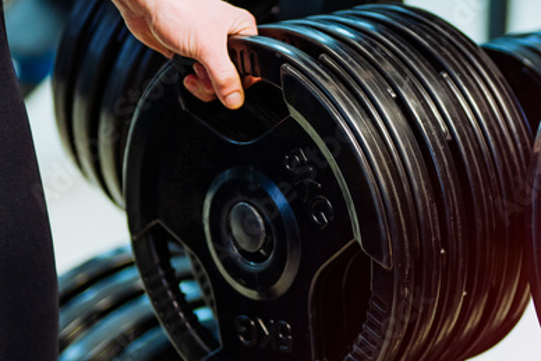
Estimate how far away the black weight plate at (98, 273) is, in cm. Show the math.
Edges: (58, 292), (129, 250)
Actual span: about 10.6 cm
Span in the image = sqrt((129 - 58)^2 + (292 - 250)^2) = 82 px
Focal length: about 1490 px
Distance = focal length * actual span / span in the image = 1490 * 10.6 / 82 = 192.6 cm
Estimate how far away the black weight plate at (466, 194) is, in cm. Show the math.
Edges: (422, 9), (442, 360)
Actual span: about 34.2 cm
Span in the image = sqrt((442 - 422)^2 + (360 - 9)^2) = 352 px
Distance = focal length * actual span / span in the image = 1490 * 34.2 / 352 = 144.8 cm
